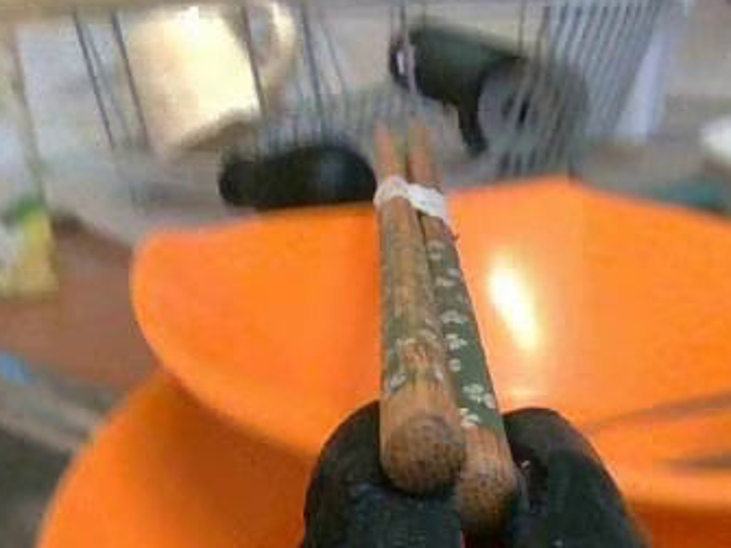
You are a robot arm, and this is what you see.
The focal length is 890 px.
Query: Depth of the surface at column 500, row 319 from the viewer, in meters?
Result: The camera is 0.273 meters from the surface at column 500, row 319.
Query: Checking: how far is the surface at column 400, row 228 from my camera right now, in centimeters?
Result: I'd say 16.0 centimeters.
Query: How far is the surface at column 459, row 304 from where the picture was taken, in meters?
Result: The depth is 0.121 meters.
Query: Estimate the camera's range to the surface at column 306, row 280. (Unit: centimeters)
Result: The surface at column 306, row 280 sits about 25.2 centimeters away.
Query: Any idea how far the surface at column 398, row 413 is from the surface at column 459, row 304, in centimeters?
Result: Roughly 4.4 centimeters.
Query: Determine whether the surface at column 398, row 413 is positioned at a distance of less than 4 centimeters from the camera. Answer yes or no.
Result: No
